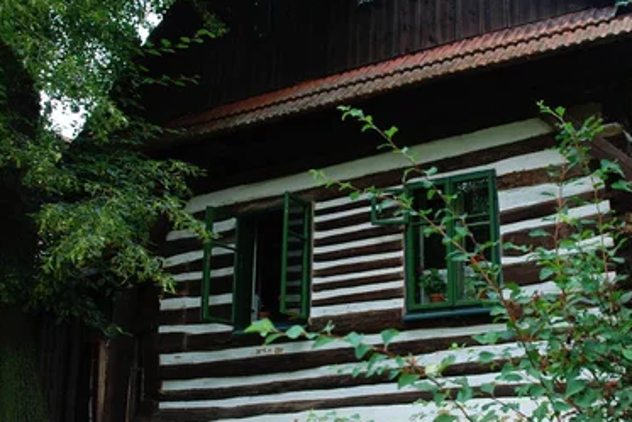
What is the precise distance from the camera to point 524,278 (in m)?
7.02

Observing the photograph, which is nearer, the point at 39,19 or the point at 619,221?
the point at 619,221

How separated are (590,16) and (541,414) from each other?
587cm

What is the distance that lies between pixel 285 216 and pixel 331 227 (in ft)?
1.84

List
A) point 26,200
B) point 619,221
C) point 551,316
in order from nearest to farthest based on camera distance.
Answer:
1. point 551,316
2. point 619,221
3. point 26,200

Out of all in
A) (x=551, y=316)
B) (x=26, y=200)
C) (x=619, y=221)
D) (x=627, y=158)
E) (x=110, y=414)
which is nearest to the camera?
(x=551, y=316)

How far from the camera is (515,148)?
7388 millimetres

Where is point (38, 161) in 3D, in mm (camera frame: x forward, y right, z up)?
(6602, -2278, 402)

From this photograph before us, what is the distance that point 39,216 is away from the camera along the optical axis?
661 centimetres

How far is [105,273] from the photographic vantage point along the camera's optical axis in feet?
25.8

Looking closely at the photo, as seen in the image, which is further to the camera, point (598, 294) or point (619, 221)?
point (619, 221)

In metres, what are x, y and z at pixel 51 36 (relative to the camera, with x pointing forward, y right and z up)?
(7.57, -2.48, 1.64)

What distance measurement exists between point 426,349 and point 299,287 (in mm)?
2622

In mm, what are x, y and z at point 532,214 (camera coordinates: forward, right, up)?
(7131, 1988, -31)

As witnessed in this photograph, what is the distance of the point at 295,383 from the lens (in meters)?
8.19

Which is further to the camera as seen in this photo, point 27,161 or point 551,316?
point 27,161

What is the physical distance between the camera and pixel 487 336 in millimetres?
2117

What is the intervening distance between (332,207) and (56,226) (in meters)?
3.06

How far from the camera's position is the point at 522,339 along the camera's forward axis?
221 centimetres

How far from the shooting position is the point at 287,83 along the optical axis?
946cm

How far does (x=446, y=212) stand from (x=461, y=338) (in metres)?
4.72

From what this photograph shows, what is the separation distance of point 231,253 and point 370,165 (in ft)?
6.69

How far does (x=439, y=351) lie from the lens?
23.9ft
